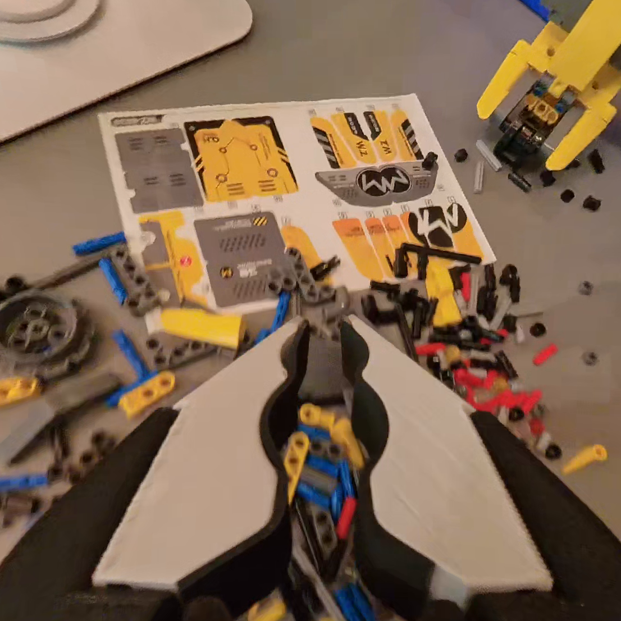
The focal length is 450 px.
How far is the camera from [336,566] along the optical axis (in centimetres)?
16.7

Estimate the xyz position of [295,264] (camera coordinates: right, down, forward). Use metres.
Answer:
(-0.007, -0.020, 0.229)

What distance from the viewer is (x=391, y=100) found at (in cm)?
30.8

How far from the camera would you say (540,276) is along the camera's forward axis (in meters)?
0.263

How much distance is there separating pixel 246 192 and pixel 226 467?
0.197m

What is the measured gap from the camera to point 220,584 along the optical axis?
0.199 ft

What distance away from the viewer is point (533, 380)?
0.754 feet

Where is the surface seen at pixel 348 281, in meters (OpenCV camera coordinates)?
(0.021, -0.012, 0.238)

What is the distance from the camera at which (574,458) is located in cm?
21.1

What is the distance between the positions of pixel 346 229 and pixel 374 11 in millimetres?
189

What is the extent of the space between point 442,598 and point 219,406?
5.6cm

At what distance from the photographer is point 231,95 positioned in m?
0.285

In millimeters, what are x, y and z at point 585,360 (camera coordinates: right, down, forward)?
(152, 30, 240)

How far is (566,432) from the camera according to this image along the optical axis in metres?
0.219

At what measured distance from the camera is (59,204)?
231 mm
